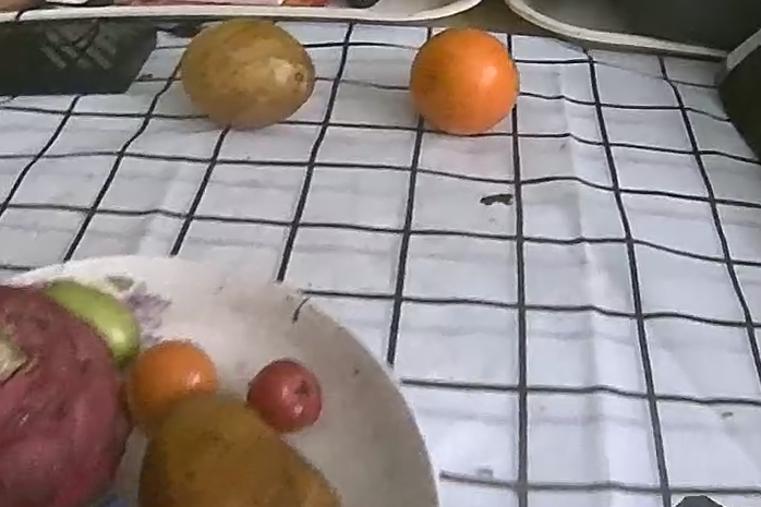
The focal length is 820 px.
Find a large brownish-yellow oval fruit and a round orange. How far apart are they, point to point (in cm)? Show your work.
Large brownish-yellow oval fruit: pixel (245, 69), depth ~ 35.9 cm
Round orange: pixel (463, 74), depth ~ 36.3 cm
Offset in the image plane ~ 10.0 cm
Depth offset = 36.3 - 35.9 = 0.4 cm
Straight-line distance = sqrt(offset in the image plane**2 + depth offset**2) = sqrt(10.0**2 + 0.4**2) = 10.0 cm
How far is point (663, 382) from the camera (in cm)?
28.4
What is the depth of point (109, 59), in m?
0.421
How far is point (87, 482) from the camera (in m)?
0.203
